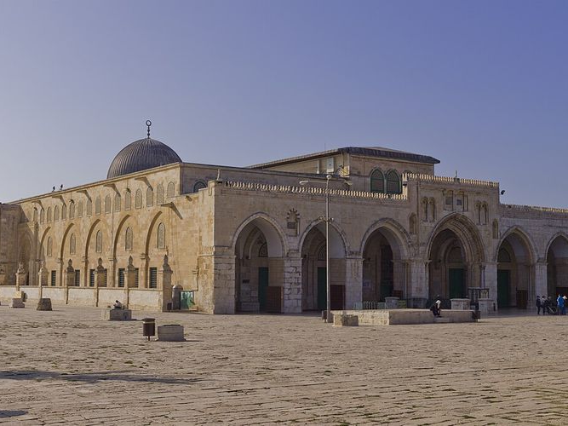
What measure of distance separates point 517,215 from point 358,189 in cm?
1117

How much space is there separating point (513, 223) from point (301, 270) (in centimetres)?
1749

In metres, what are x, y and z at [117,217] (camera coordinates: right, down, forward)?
(-10.93, 0.31, 49.42)

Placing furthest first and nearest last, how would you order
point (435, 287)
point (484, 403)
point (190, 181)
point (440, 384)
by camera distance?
point (435, 287)
point (190, 181)
point (440, 384)
point (484, 403)

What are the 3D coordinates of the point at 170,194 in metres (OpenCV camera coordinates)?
(-6.54, -1.06, 43.59)

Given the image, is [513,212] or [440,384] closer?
[440,384]

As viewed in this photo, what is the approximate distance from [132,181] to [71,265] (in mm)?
10941

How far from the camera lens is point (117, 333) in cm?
2365

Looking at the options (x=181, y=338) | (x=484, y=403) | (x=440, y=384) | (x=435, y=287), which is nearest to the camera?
(x=484, y=403)

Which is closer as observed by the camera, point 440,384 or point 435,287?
point 440,384

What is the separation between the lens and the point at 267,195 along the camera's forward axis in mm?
39493

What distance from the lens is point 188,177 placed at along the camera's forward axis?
43.1m

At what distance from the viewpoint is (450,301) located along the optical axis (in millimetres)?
45171

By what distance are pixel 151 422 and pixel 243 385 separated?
3229 millimetres

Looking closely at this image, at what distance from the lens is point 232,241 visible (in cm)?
3832

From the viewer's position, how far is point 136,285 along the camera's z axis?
46562mm

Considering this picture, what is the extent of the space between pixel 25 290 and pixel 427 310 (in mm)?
32222

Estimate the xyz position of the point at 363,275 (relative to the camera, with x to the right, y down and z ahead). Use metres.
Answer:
(5.07, 4.01, 48.49)

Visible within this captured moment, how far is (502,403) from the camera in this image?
10361 mm

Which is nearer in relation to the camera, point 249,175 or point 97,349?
point 97,349

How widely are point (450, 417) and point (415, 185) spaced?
3694 cm

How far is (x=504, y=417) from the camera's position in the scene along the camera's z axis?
9319 millimetres

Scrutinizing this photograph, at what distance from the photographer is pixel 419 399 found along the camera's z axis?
35.3 ft
